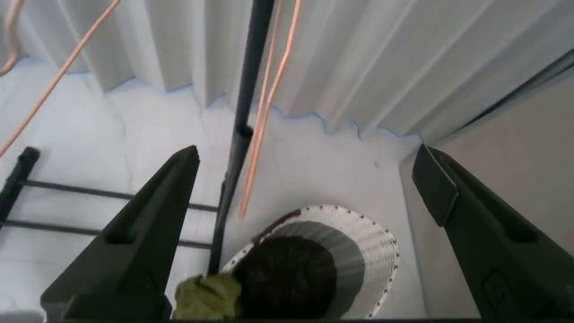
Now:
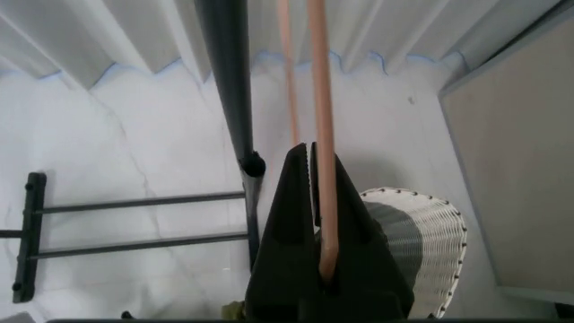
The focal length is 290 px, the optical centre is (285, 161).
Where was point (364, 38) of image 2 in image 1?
[344, 102]
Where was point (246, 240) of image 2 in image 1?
[208, 251]
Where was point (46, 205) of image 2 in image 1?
[30, 178]
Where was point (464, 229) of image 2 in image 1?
[397, 254]
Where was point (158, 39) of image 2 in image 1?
[179, 65]
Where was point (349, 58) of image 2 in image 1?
[330, 118]
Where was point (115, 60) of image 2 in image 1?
[135, 74]
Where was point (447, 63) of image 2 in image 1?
[409, 141]
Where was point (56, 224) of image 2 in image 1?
[33, 197]
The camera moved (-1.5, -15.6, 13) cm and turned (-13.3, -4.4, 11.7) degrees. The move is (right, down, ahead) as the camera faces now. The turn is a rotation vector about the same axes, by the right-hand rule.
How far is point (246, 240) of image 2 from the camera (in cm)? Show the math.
Match in image 1: (208, 251)
Lens distortion: small
Without the rotation = (208, 251) rotated by (13.3, 4.4, -11.7) degrees = (246, 191)
Parallax in y = 191 - 240 = -49 px
Pixels from centre = 191 - 161 = 30 px
Depth = (focal length × move down - pixels from centre × move ahead) / parallax = (290 × (-15.6) - 30 × 13) / (-49) = (-4524 - 390) / (-49) = -4914 / (-49) = 100.3 cm
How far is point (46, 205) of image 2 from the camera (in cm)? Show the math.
Match in image 1: (30, 178)
Lens distortion: small
Without the rotation = (30, 178) rotated by (13.3, 4.4, -11.7) degrees = (70, 158)
Parallax in y = 158 - 205 = -47 px
Pixels from centre = 158 - 161 = -3 px
Depth = (focal length × move down - pixels from centre × move ahead) / parallax = (290 × (-15.6) - (-3) × 13) / (-47) = (-4524 - (-39)) / (-47) = -4485 / (-47) = 95.4 cm
